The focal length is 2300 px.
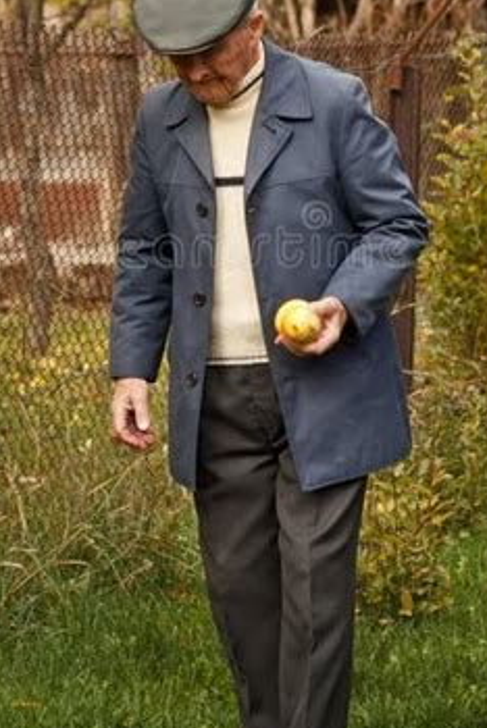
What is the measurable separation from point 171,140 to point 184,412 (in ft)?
2.11

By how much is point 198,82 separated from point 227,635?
134 cm

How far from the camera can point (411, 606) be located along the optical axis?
23.6 feet

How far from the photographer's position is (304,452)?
5250 mm

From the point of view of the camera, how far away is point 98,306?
27.1 feet

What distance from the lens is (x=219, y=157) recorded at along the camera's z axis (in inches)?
212

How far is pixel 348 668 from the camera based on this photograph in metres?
5.44

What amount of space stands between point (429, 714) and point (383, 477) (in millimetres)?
1454

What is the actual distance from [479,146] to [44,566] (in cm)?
305

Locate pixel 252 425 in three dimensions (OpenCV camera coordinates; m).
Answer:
(0.02, 0.14, 5.40)

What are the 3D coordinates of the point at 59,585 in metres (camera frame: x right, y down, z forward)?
(-0.58, 0.69, 7.25)

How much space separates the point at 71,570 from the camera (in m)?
7.49

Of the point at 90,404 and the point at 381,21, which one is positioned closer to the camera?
the point at 90,404

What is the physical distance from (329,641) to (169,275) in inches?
37.9

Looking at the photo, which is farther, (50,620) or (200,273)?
(50,620)

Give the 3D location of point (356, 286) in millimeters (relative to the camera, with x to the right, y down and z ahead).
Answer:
(254, -174, 5155)

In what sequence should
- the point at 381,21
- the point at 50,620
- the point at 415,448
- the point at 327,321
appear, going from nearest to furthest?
the point at 327,321 → the point at 50,620 → the point at 415,448 → the point at 381,21

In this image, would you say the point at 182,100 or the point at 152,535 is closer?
the point at 182,100

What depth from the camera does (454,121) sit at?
10900 millimetres

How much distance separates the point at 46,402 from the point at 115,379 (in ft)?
7.97

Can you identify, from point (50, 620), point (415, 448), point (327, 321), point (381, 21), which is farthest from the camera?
point (381, 21)

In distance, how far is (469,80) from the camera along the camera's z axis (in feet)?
32.0

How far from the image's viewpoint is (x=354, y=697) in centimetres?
649
